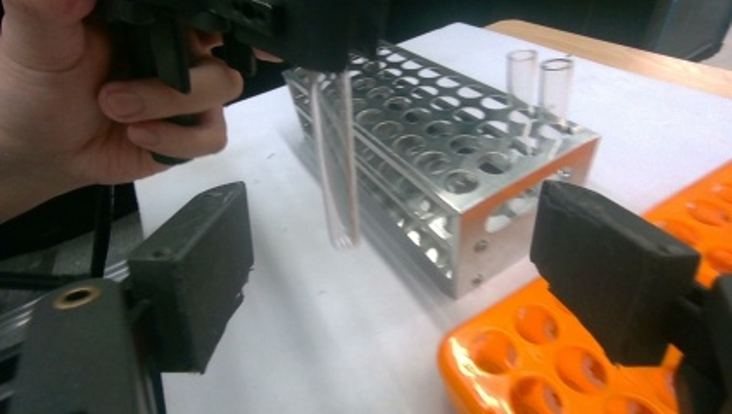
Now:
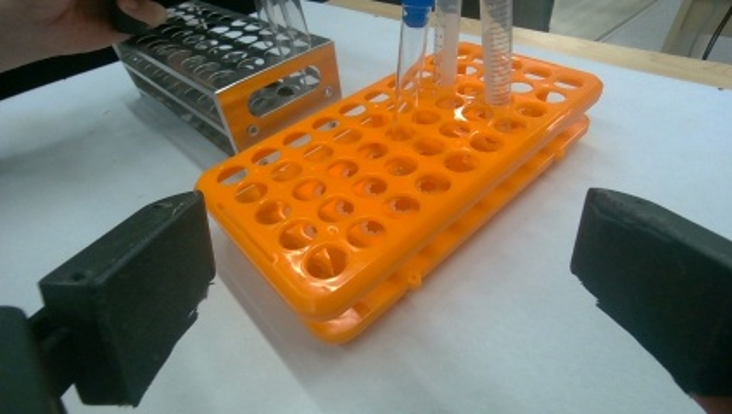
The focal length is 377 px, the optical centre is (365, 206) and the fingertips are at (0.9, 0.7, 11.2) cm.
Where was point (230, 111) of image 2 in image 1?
[467, 229]
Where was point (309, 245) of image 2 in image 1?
out of view
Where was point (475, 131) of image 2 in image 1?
out of view
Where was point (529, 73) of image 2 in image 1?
out of view
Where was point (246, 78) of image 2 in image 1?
[497, 190]
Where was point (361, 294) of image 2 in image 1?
out of view
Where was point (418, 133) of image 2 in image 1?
out of view
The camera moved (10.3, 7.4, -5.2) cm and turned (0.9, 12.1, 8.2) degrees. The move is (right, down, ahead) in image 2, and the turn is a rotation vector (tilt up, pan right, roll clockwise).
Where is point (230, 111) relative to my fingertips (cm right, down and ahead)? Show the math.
Match in image 1: (467, 229)
Lens distortion: small
Corrected for the turn = (467, 229) rotated by (-0.9, -12.1, -8.2) degrees = (388, 225)
Parallax in x = 388 - 230 = 158 px
Pixels from centre = 388 - 365 = 23 px
Depth = (focal length * move right - pixels from centre * move ahead) / parallax = (377 * 10.3 - 23 * (-5.2)) / 158 = (3883.1 - (-119.6)) / 158 = 4002.7 / 158 = 25.3 cm
Right of the camera = (x - centre x) * depth / focal length = (230 - 365) * 25.3 / 377 = -9.1 cm
Down from the camera = (y - centre y) * depth / focal length = (111 - 206) * 25.3 / 377 = -6.4 cm
Offset = (right, down, depth) - fingertips = (-9.1, -6.4, 25.3) - (0.9, 0.7, 11.2) = (-10.0, -7.1, 14.1) cm
Would closing now pinch that exact spot? no
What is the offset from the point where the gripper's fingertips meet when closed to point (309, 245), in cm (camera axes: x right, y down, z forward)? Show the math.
Match in image 1: out of view, so can't triangulate
Depth by eye: about 16.8 cm
Right of the camera = (x - centre x) * depth / focal length = (309 - 365) * 16.8 / 377 = -2.5 cm
Down from the camera = (y - centre y) * depth / focal length = (245 - 206) * 16.8 / 377 = 1.7 cm
Offset = (right, down, depth) - fingertips = (-2.5, 1.7, 16.8) - (0.9, 0.7, 11.2) = (-3.4, 1.0, 5.6) cm
Would closing now pinch that exact spot? no
